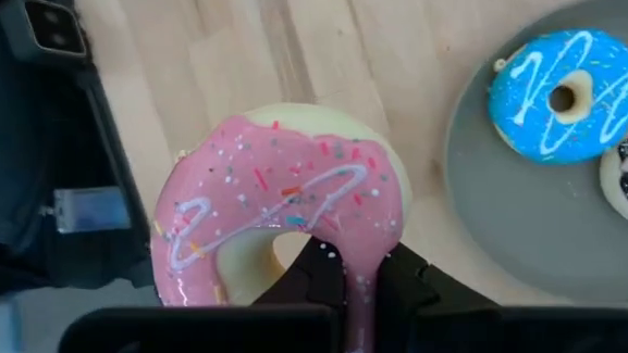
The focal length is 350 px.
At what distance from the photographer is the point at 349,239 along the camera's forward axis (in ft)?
0.277

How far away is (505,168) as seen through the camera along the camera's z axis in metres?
0.252

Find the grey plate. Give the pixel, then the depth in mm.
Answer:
[530, 215], 249 mm

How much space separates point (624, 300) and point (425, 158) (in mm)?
169

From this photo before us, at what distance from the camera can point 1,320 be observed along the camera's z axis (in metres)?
0.552

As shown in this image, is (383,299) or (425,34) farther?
(425,34)

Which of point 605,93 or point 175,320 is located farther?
point 605,93

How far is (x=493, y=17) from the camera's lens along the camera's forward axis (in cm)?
24.4

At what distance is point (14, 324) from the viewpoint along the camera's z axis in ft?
1.814

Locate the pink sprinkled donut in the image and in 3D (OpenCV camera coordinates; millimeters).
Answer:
[281,194], at (-8, 5, 89)

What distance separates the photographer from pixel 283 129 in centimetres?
9.0

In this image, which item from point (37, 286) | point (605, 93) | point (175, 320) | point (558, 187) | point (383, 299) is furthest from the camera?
point (37, 286)

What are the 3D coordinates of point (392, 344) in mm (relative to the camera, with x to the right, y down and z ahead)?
(15, 33, 69)

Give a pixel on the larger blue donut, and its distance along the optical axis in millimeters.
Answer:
[565, 97], 220 millimeters

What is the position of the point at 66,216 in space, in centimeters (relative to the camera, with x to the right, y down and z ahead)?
(-39.0, 6.4, 55.1)

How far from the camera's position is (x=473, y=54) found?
25.0 cm

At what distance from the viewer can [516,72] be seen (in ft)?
0.718

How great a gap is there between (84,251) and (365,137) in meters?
0.634

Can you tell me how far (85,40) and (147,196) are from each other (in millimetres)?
149

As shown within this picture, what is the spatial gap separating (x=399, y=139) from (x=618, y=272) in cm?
17.4
